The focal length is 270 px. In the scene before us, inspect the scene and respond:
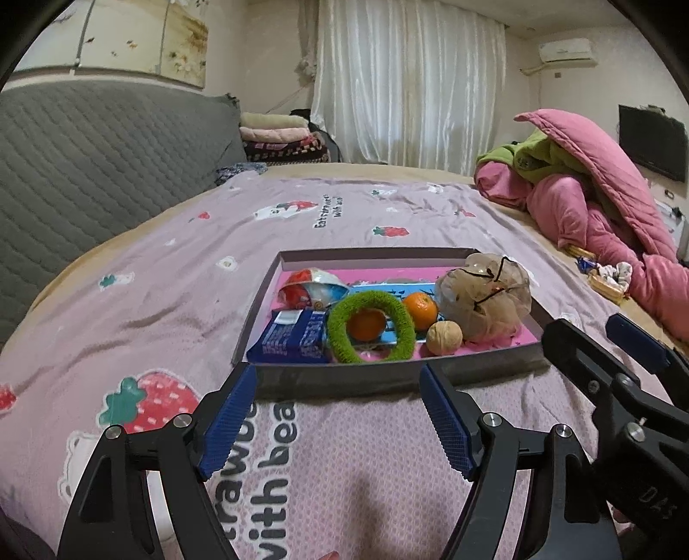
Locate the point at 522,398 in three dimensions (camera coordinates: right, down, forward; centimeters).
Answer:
(15.6, 8.8, 17.6)

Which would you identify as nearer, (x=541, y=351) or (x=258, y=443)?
(x=258, y=443)

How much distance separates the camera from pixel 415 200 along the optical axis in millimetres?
711

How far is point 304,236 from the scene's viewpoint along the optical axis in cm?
48.2

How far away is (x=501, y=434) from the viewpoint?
0.204ft

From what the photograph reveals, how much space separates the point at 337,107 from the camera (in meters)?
2.177

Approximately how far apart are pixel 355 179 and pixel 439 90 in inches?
90.62

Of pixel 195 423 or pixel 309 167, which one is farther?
pixel 309 167

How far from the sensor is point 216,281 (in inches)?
13.25

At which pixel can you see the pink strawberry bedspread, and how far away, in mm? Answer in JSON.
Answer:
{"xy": [142, 310], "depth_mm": 271}

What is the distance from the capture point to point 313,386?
0.612ft

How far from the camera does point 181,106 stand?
2.685 ft

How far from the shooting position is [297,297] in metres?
0.253

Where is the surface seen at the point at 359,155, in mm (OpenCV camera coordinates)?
(195, -1439, 2465)

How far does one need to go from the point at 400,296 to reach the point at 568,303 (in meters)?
0.281

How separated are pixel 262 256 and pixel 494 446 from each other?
0.401m

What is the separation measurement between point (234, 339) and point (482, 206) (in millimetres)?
756

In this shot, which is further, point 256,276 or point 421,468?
point 256,276
